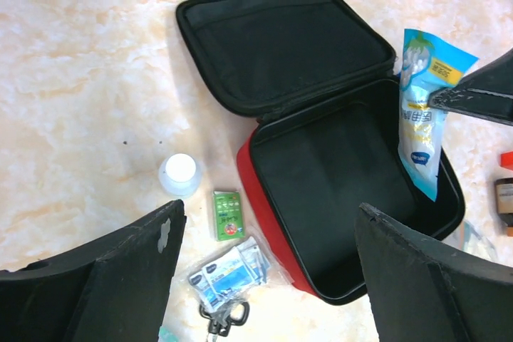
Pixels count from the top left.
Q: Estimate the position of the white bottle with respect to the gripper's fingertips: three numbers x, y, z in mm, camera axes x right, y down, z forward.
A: (-85, -15, 155)
